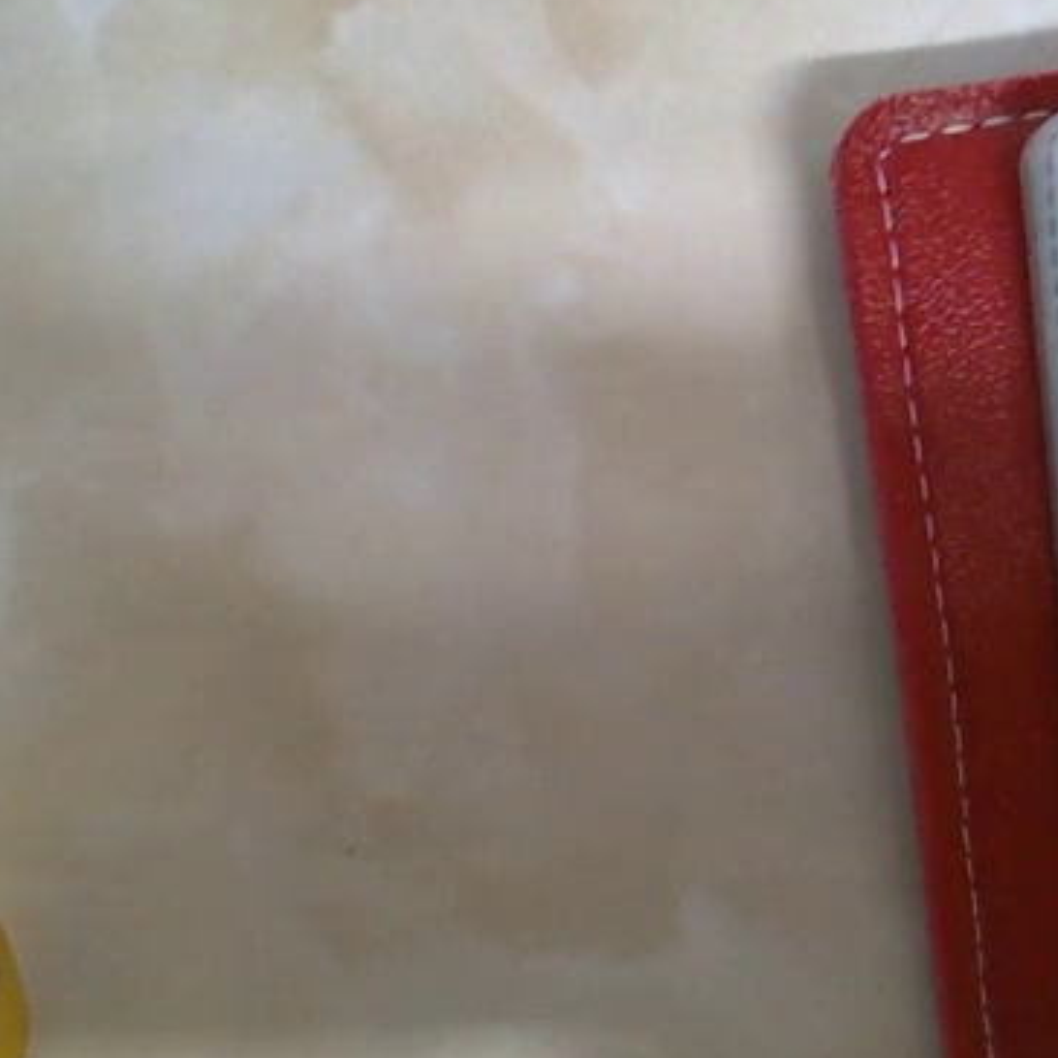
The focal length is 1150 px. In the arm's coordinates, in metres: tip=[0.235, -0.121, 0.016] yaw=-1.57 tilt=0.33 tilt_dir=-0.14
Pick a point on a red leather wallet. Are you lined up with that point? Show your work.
Red leather wallet: at (931, 216)
Spot straight below the gripper: (585, 946)
Error right in the image ~ 0.027 m
Error up in the image ~ 0.062 m
Image right, in the arm's axes = (cos(yaw), sin(yaw)) = (cos(-1.57), sin(-1.57)) = (0.001, -1.000)
Image up, in the arm's axes = (-sin(yaw), cos(yaw)) = (1.000, 0.001)
Move = error right * image right + error up * image up = 0.027 * (0.001, -1.000) + 0.062 * (1.000, 0.001) = (0.062, -0.027) m
Target = tip + move = (0.235, -0.121) + (0.062, -0.027) = (0.297, -0.148) m
Distance to move = sqrt(0.062**2 + (-0.027)**2) = 0.068 m
Lined up (within 0.02 m)? 0.068 >= 0.02, so no
